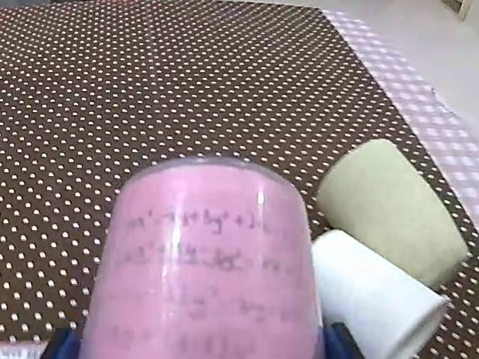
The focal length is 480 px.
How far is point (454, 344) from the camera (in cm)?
30.6
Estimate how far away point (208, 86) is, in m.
0.500
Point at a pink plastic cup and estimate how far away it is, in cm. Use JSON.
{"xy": [204, 337], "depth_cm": 9.2}
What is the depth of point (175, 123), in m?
0.452
